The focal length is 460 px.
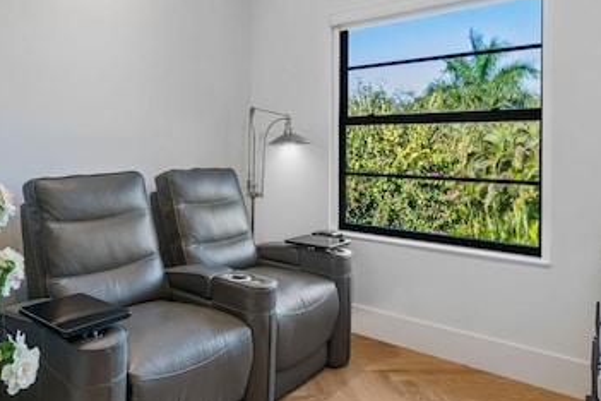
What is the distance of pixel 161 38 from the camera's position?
2.75m

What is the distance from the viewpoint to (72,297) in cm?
167

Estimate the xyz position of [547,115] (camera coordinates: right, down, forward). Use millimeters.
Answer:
(1250, -456, 2546)

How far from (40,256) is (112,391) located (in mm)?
808

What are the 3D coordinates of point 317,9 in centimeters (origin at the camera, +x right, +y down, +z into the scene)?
(11, -134, 313)

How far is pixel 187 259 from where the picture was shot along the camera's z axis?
249 cm

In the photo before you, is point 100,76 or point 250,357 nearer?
point 250,357

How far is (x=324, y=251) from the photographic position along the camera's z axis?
2659 mm

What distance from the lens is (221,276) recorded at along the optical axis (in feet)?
6.98

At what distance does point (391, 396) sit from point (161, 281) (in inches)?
49.9

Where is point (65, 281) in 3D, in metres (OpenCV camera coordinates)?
(-1.00, 0.34, 1.89)

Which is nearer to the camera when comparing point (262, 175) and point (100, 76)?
point (100, 76)

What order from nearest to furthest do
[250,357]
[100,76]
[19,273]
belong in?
[19,273], [250,357], [100,76]

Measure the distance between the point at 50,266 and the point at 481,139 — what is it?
2397 millimetres

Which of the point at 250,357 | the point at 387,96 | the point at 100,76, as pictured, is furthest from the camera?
the point at 387,96

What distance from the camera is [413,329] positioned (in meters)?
3.01

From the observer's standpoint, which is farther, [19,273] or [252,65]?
[252,65]

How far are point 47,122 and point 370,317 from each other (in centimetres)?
227

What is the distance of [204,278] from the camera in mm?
2149

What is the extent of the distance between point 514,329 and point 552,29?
5.17ft

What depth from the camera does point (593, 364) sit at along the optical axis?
1857 millimetres

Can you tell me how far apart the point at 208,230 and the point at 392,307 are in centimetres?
127

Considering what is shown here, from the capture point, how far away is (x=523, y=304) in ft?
8.87
